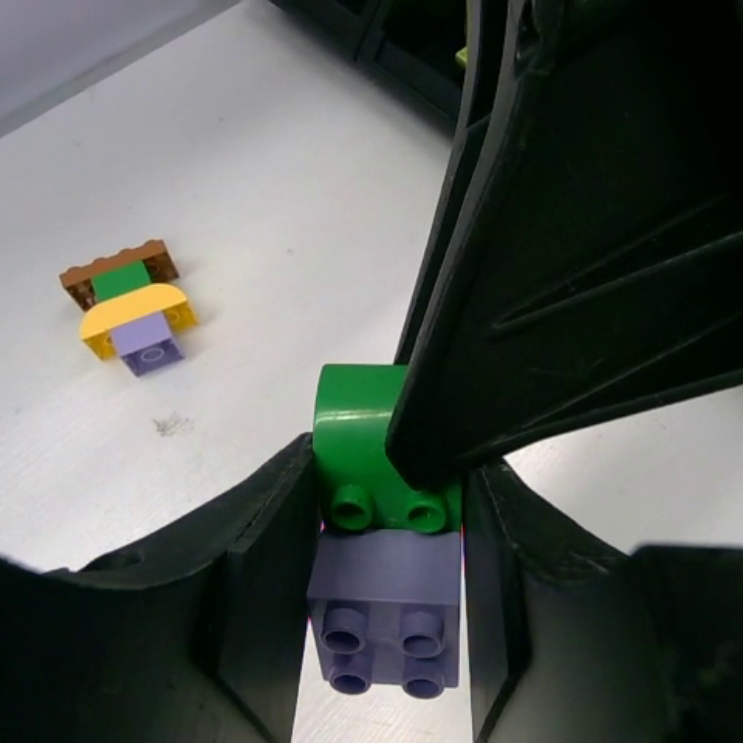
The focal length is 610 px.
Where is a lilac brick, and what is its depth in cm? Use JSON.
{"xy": [383, 595], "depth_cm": 11.8}
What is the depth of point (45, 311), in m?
0.378
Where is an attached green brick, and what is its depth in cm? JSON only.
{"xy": [362, 491], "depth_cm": 12.6}
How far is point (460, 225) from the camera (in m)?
0.096
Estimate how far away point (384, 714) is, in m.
0.306
